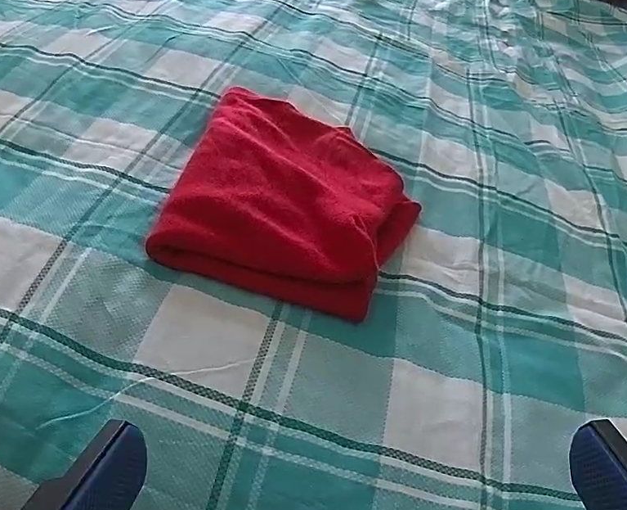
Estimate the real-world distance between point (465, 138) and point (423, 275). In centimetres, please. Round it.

28

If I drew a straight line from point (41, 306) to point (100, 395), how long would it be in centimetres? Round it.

9

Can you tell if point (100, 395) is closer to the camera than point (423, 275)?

yes

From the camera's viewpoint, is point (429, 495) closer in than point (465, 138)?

yes

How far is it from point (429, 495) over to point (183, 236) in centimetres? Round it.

25

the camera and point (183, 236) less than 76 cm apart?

yes

